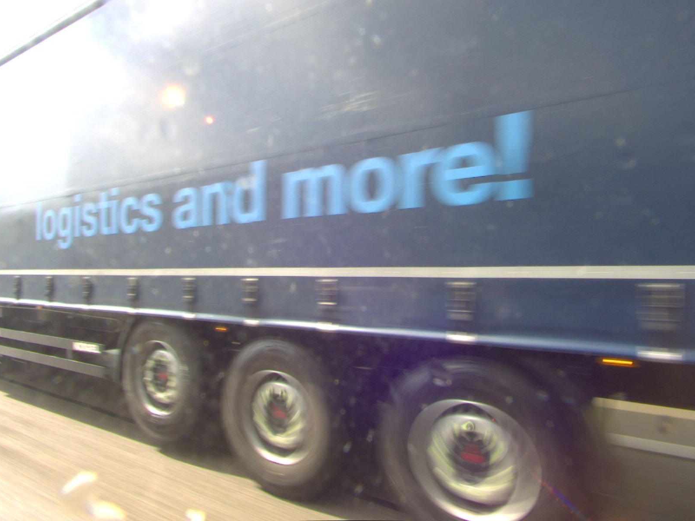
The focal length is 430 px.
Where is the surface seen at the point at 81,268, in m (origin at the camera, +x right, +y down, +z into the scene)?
(-2.53, 0.08, 4.06)

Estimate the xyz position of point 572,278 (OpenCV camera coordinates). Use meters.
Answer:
(0.93, 0.07, 1.75)

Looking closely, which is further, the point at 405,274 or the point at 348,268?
the point at 348,268

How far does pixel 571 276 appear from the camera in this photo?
1771 millimetres

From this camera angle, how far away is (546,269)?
1.82 metres

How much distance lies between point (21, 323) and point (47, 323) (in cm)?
86

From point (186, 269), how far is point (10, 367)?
5.55 meters

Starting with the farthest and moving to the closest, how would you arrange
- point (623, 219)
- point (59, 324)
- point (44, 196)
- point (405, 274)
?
point (59, 324) > point (44, 196) > point (405, 274) > point (623, 219)

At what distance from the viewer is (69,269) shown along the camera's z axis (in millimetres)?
4198

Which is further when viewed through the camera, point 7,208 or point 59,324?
point 59,324

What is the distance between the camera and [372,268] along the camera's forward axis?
226 centimetres

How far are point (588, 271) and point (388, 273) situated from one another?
2.97 ft

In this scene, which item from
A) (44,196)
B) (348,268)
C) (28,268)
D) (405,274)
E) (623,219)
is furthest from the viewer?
(28,268)

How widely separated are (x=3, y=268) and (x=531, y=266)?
582 cm

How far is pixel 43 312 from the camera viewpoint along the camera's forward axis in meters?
5.81

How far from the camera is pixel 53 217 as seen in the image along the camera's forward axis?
4.36 metres

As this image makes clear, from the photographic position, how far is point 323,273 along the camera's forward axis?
2450mm

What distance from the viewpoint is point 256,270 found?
2755mm

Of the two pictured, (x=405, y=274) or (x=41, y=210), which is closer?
(x=405, y=274)

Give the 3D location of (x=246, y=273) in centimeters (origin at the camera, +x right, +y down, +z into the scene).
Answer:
(-67, 9, 283)

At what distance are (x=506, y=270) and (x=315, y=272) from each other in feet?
3.49

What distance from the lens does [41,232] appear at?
455 cm

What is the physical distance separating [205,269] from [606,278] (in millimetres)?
2480
